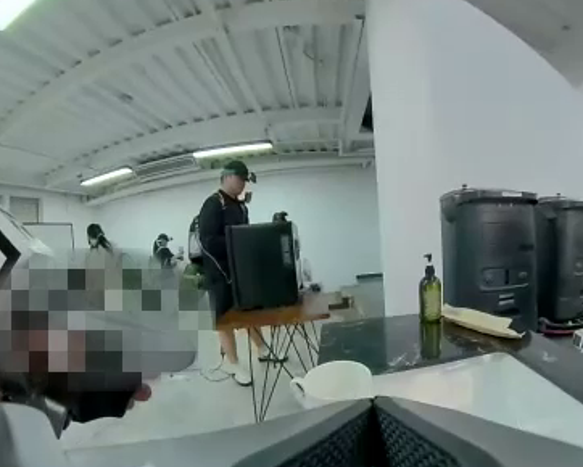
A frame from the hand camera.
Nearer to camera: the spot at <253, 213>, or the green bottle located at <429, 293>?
green bottle located at <429, 293>
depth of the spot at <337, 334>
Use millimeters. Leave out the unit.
562
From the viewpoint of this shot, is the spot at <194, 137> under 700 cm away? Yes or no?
yes
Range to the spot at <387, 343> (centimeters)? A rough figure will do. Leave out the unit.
46
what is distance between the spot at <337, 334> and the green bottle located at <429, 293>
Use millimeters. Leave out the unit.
257
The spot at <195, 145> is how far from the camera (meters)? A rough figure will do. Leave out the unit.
3.93
